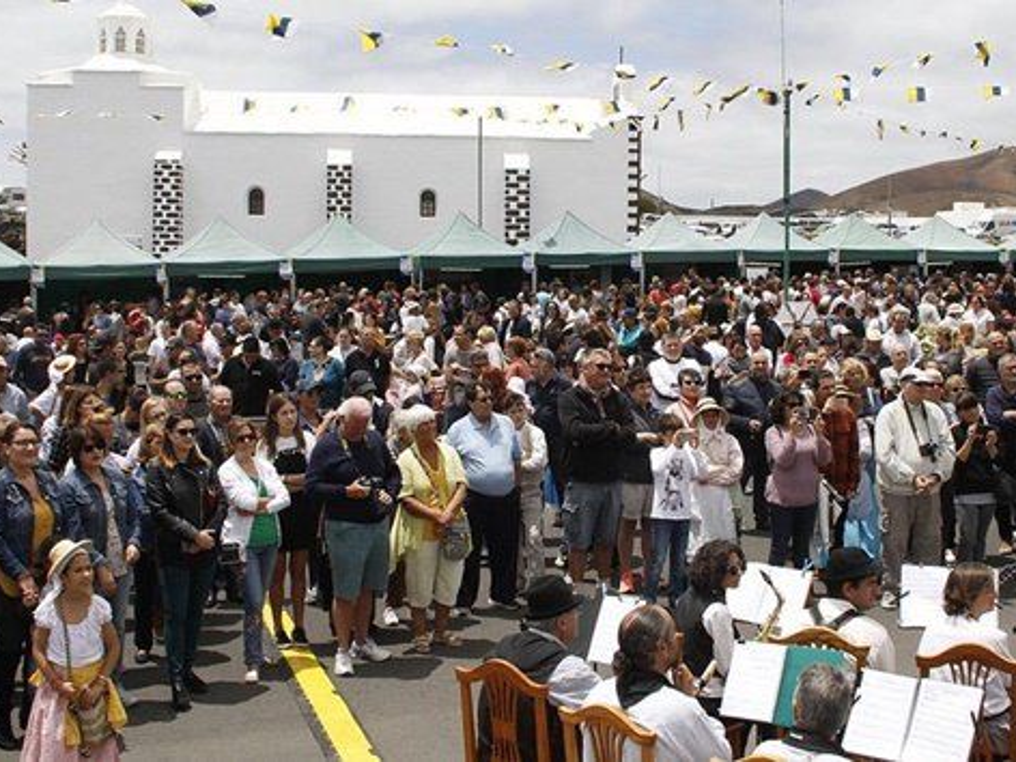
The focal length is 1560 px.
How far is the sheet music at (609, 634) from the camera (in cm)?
637.5
